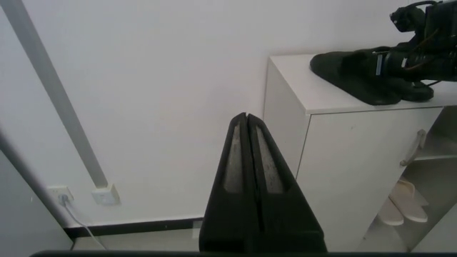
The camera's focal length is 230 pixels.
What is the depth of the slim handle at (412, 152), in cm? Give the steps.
True size ≈ 6.8 cm
Endpoints: (405, 165), (425, 131)
Size in the image = √((425 - 405)² + (165 - 131)²) = 39 px
Depth = focal length · true size / size in the image = 230 · 6.8 / 39 = 40.1 cm
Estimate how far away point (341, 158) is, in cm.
37.9
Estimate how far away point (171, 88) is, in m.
0.535
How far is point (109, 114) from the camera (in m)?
0.558
